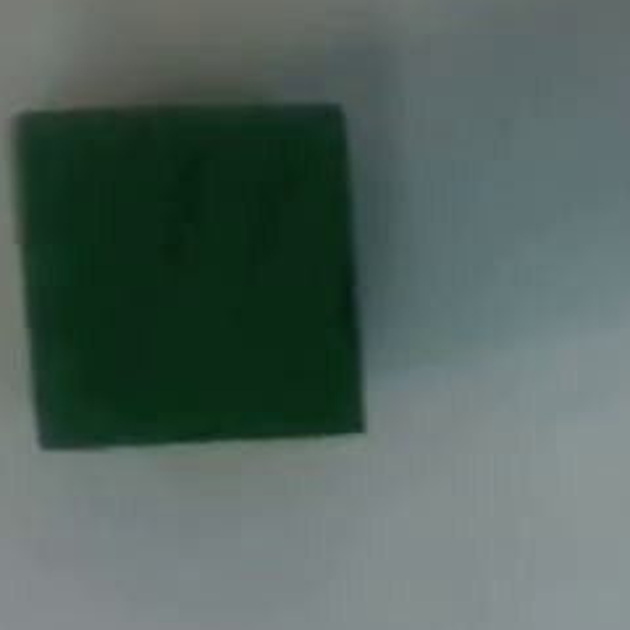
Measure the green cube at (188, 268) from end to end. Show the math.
Real size ≈ 4.9 cm
Opposite edges: (180, 108), (198, 441)
Apparent size = √((198 - 180)² + (441 - 108)²) = 333 px
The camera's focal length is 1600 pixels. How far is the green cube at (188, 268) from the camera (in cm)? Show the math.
Depth = focal length · real size / apparent size = 1600 · 4.9 / 333 = 23.5 cm
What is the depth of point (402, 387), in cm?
28.9
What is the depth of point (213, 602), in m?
0.287
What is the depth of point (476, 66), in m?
0.287
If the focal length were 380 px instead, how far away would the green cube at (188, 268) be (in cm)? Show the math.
Depth = focal length · real size / apparent size = 380 · 4.9 / 333 = 5.6 cm
